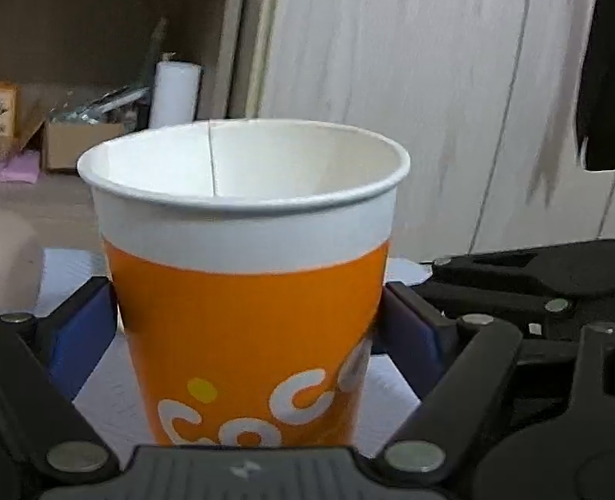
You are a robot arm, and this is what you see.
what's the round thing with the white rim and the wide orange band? a paper cup
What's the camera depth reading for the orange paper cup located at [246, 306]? ~10.9cm.
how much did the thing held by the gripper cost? i can't tell its price from a photo.
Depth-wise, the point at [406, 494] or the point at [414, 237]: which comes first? The point at [406, 494].
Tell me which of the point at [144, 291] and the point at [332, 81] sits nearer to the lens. The point at [144, 291].
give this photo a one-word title grasped
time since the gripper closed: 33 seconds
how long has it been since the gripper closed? 33 seconds
